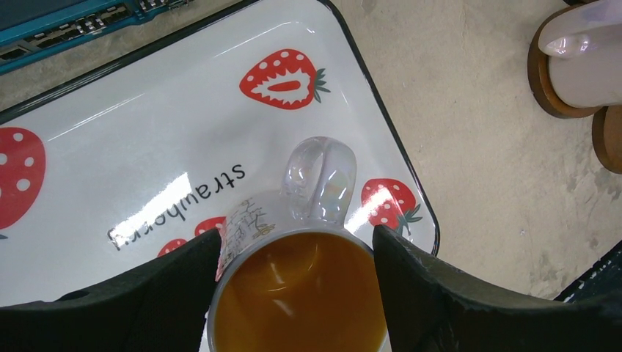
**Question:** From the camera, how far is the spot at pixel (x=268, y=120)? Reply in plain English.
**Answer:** I'd say 9.6 inches.

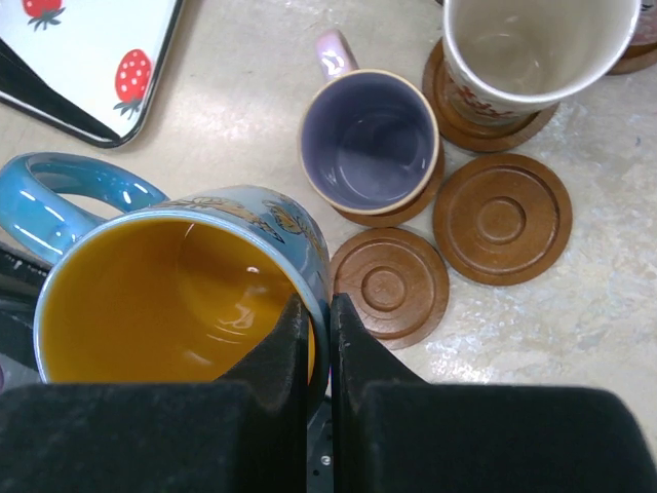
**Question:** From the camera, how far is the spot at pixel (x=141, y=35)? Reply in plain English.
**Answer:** I'd say 16.6 inches.

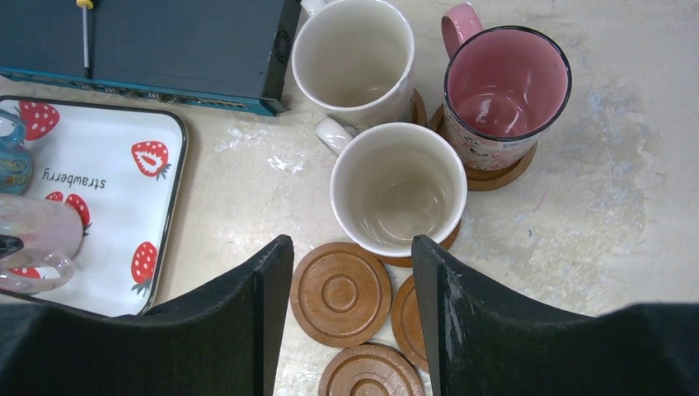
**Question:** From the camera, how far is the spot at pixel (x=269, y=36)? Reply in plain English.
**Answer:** I'd say 15.7 inches.

